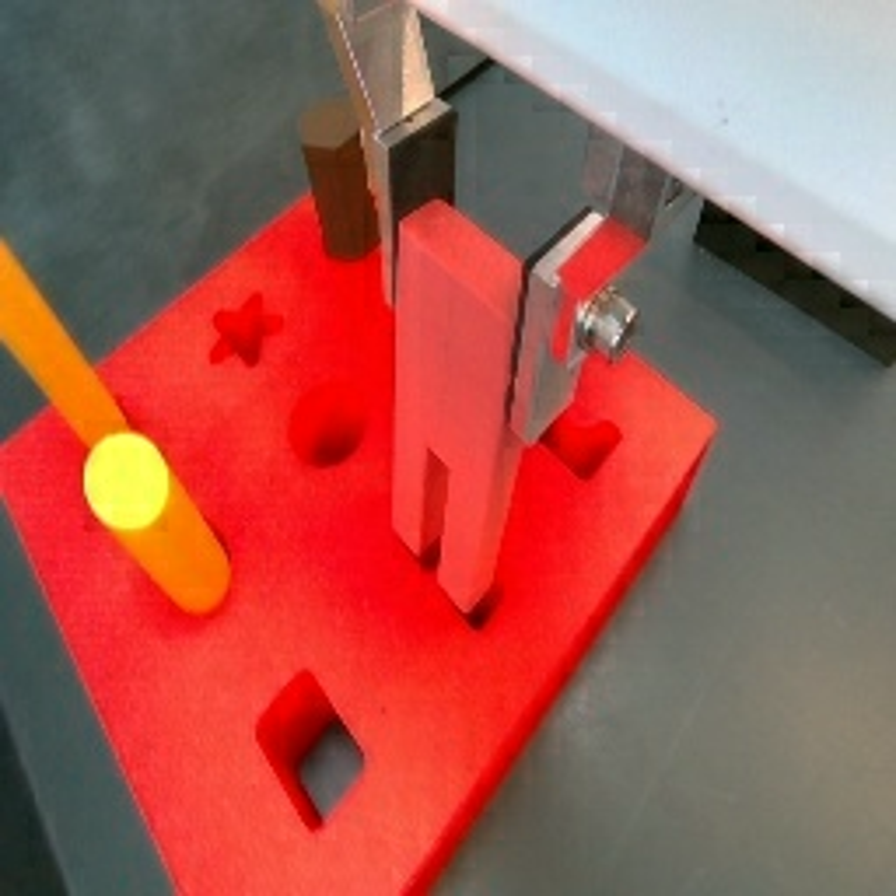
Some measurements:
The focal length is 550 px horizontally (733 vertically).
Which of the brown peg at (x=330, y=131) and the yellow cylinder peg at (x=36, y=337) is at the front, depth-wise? The yellow cylinder peg.
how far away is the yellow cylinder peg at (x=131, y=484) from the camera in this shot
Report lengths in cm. Approximately 17.4 cm.
